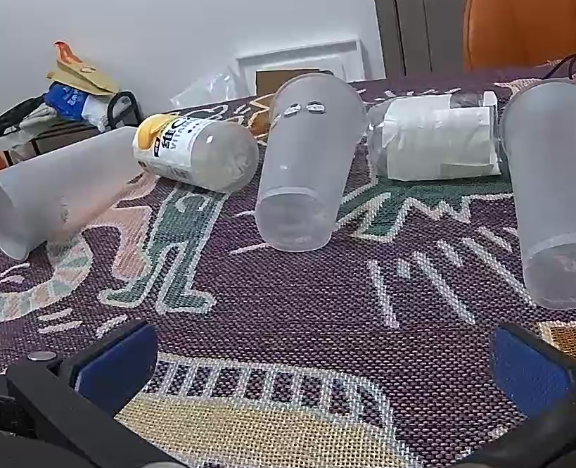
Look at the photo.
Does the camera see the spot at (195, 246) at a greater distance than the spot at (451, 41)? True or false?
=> False.
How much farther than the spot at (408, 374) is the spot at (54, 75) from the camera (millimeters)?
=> It's 1590 millimetres deeper.
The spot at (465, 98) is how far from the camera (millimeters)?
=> Maybe 366 millimetres.
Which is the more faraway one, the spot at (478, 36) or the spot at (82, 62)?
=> The spot at (82, 62) is more distant.
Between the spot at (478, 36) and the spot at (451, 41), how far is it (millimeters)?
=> ~992 millimetres
